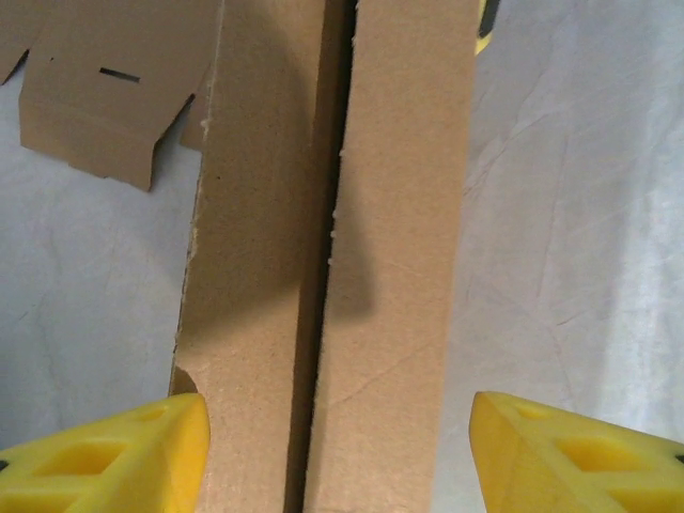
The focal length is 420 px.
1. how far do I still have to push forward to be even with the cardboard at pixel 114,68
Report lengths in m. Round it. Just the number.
0.30
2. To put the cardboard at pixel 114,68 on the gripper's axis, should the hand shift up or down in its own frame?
up
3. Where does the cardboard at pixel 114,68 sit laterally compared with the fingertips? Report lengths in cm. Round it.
left 18
